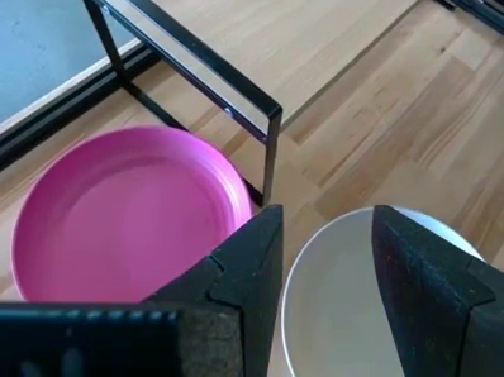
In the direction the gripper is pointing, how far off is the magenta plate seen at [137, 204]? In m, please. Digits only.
0.24
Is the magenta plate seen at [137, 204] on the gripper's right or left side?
left
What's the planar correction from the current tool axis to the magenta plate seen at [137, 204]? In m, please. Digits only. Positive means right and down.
-0.16, 0.12
